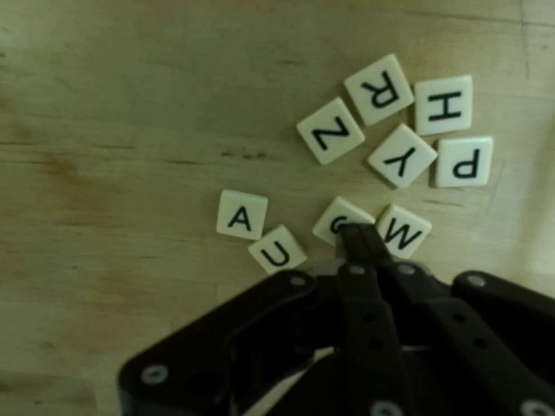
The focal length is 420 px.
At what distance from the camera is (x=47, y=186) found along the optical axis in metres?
0.175

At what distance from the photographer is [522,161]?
0.518 feet

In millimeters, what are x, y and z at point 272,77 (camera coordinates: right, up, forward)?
(-2, 46, 150)

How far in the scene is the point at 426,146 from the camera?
153 mm

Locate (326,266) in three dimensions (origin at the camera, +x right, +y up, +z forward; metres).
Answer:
(0.021, -0.025, 0.179)

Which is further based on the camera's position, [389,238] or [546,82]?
[389,238]

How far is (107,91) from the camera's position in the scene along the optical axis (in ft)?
0.512

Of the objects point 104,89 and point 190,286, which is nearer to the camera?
point 104,89

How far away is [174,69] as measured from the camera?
0.151 meters

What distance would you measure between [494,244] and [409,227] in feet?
0.122

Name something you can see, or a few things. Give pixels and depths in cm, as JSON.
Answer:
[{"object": "partly covered letter tile", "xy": [338, 215], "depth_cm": 17.2}]

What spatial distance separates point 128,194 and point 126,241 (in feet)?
0.075

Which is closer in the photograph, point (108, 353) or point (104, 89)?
point (104, 89)

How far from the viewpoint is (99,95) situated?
157 millimetres

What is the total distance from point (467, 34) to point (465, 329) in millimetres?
99

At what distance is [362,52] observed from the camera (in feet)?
0.476

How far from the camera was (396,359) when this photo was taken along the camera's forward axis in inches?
3.24

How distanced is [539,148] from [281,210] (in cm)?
9.8
